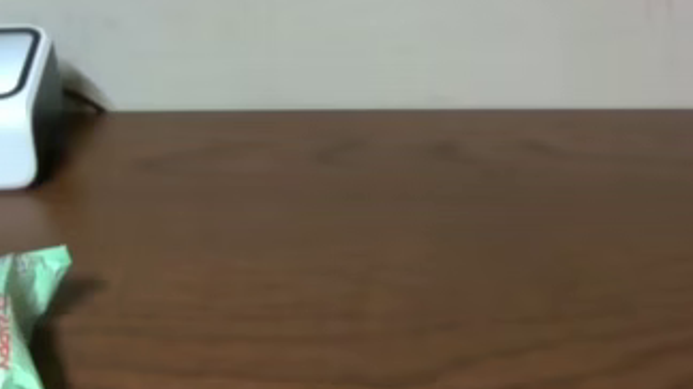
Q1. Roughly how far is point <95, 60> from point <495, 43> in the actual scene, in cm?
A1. 34.2 centimetres

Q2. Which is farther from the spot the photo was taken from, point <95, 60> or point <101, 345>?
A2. Point <95, 60>

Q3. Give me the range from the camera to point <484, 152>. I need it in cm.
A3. 54.6 centimetres

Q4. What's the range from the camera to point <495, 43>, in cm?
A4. 59.9 centimetres

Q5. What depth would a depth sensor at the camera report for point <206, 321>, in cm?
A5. 36.5 centimetres

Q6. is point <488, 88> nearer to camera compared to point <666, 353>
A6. No

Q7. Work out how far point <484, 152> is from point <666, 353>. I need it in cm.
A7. 22.8 centimetres

